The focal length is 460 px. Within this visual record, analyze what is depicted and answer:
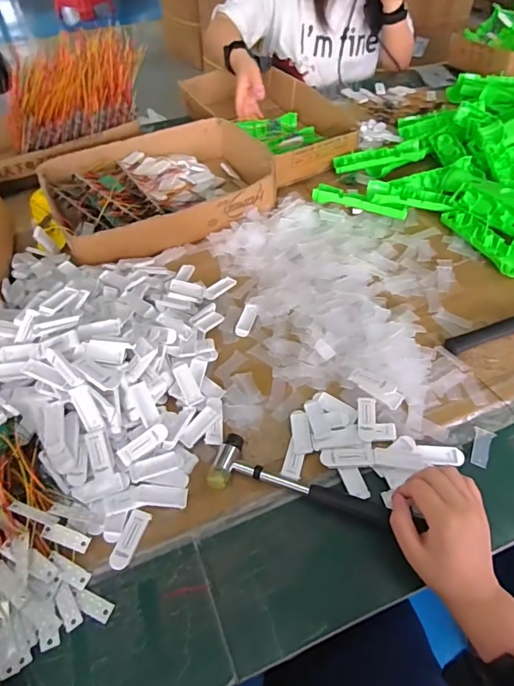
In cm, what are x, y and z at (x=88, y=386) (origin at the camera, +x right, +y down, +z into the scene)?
(-18.7, 4.8, 50.4)

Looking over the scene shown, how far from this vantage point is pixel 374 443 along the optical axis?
0.532 metres

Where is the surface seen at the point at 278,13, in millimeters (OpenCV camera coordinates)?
(54, -845, 1169)

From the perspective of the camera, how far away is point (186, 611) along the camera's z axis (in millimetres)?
429

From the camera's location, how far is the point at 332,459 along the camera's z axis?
0.503 m

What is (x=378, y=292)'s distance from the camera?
68.1cm

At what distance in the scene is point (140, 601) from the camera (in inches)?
17.12

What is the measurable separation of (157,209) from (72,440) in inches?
16.15

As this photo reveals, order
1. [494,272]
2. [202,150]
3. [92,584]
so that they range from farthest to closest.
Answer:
[202,150], [494,272], [92,584]

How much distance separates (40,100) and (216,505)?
823 millimetres

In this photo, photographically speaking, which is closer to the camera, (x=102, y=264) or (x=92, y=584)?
(x=92, y=584)

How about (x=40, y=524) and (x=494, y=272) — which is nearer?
(x=40, y=524)

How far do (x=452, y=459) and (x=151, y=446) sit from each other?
34.0 centimetres

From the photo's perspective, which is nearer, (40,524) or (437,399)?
(40,524)

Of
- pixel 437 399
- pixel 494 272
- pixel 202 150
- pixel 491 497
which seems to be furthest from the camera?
pixel 202 150

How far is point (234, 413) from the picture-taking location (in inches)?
21.74

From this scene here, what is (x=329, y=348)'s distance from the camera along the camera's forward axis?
586mm

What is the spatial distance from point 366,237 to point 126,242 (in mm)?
390

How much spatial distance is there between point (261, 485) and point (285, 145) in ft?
2.314

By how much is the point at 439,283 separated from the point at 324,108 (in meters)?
0.557

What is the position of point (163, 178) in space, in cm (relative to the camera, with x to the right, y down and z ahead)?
(-16.9, -29.7, 82.5)

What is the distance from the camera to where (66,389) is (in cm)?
50.5

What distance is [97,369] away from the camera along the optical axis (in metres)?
0.507
